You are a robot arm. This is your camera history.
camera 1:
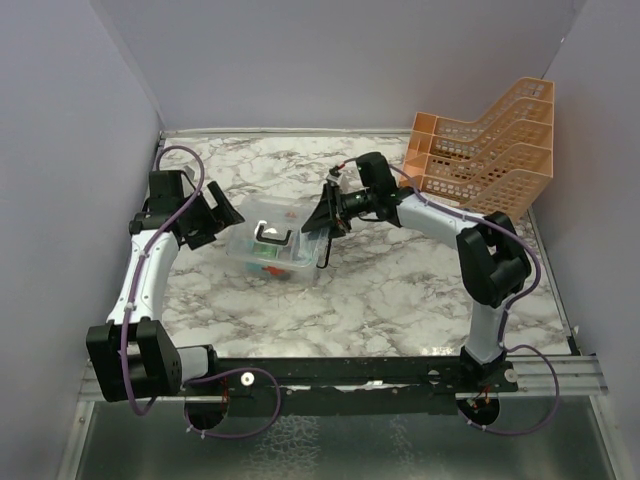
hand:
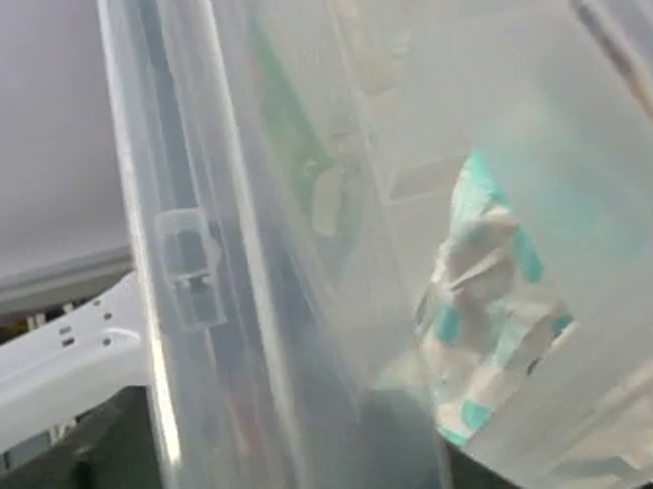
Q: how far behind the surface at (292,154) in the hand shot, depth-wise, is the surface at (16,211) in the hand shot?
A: Approximately 65.4 cm.
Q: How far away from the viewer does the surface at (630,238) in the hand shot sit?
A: Approximately 9.6 cm.
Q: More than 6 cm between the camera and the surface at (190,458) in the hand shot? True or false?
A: True.
